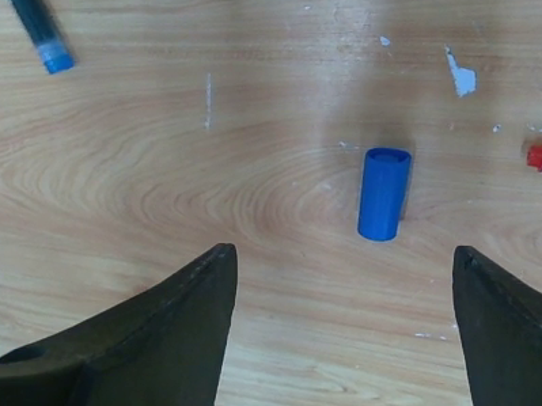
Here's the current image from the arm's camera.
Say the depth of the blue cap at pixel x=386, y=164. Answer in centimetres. 18
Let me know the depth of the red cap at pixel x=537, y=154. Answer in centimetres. 17
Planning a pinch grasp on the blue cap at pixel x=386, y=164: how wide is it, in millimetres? 15
